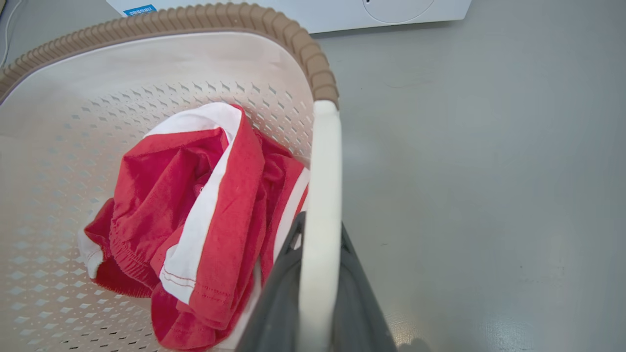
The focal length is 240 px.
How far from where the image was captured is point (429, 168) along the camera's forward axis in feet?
1.225

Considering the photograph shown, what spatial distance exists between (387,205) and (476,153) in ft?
0.515

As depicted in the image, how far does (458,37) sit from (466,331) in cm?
46.5

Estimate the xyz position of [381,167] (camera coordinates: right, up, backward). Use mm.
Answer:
(111, 13, -391)

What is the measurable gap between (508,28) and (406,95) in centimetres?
21.3

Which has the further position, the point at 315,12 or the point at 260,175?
the point at 315,12

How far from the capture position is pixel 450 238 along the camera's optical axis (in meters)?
0.340

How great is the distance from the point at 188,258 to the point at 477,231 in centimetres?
35.9

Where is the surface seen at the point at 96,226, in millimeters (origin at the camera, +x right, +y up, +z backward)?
(-205, -47, -219)

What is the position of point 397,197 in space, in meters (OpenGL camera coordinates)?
(0.130, -0.033, -0.371)

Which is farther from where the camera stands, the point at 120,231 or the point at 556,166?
the point at 556,166

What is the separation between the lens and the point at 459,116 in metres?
0.384

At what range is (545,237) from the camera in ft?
1.027

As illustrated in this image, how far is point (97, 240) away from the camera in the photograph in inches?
8.58

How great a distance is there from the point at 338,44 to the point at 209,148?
0.376 m

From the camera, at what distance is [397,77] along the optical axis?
0.423 metres

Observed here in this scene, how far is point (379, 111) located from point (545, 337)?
0.383 meters

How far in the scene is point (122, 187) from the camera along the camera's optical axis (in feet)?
0.621

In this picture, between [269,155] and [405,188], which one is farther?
[405,188]

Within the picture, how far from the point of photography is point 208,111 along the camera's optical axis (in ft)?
0.624

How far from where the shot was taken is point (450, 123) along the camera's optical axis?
0.384 metres
